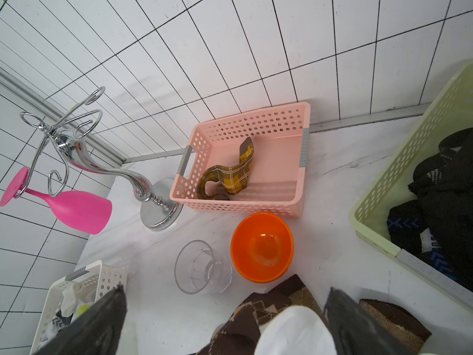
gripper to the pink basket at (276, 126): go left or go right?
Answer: Right.
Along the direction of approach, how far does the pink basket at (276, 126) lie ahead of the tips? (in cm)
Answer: 42.2 centimetres.
